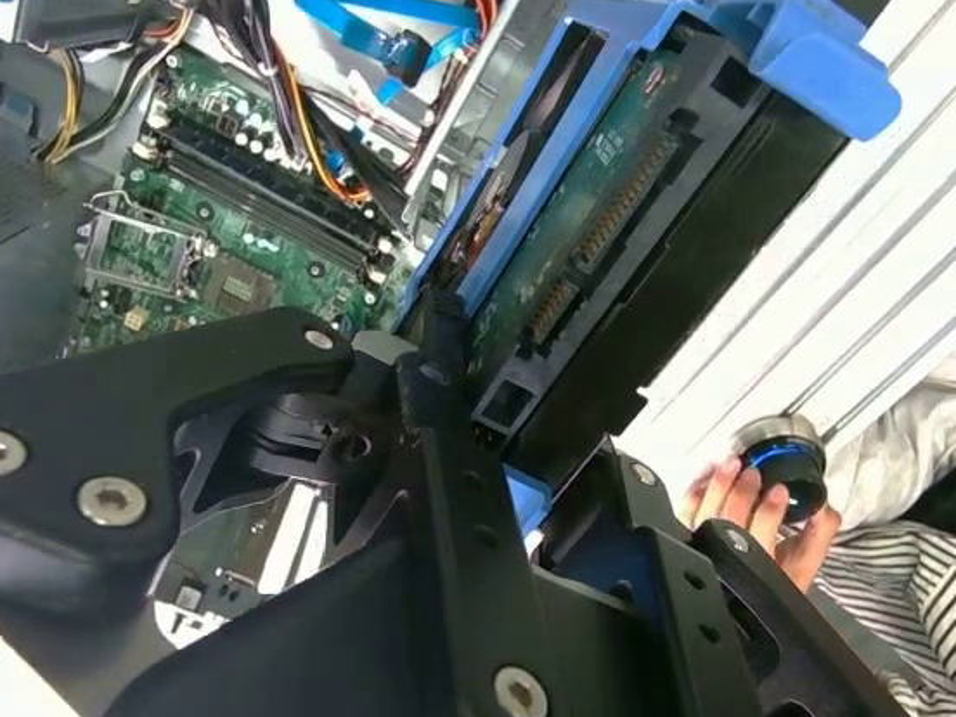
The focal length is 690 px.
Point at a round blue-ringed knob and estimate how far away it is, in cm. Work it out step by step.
Location: (785, 458)
Opposite edges: (758, 419), (822, 505)
Size in pixels = sqrt((822 - 758)^2 + (505 - 419)^2) = 107 px
Actual size ≈ 7.3 cm
Distance = focal length * actual size / size in pixels = 690 * 7.3 / 107 = 47.1 cm
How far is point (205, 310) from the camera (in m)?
0.456
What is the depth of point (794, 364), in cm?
47.7
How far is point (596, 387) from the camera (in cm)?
12.0
